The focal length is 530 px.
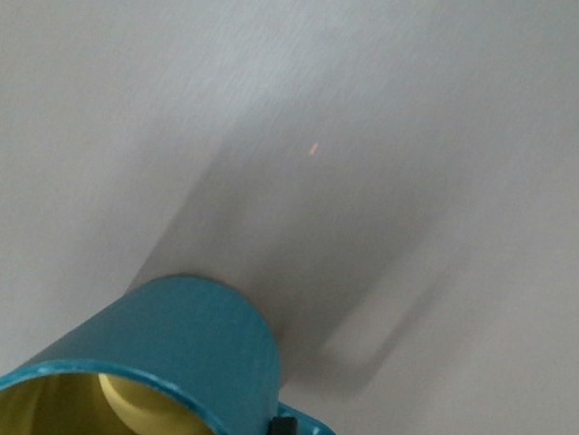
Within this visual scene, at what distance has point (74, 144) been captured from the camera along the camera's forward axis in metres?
0.202

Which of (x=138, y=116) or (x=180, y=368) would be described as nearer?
(x=180, y=368)

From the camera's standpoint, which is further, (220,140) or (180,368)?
(220,140)

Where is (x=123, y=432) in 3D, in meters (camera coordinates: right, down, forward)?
(-0.065, 0.084, 0.202)

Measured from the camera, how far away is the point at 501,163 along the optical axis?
0.206 m

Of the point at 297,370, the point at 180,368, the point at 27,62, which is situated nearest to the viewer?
the point at 180,368

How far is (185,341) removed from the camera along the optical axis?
145mm

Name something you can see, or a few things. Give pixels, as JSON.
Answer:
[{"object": "cup", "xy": [135, 389]}]

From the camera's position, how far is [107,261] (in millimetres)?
208

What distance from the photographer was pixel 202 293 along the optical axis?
19.2 centimetres

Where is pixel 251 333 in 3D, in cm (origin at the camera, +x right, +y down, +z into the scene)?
(-1.4, 4.2, 18.9)

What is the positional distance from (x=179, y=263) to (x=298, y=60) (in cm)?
9.0

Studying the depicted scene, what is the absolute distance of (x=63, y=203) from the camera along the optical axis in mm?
205

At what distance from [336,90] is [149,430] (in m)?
0.151

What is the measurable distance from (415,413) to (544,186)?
0.108 metres

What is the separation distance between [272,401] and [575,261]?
0.137 m

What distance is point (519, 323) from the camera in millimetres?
216

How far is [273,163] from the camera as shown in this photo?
0.204 m
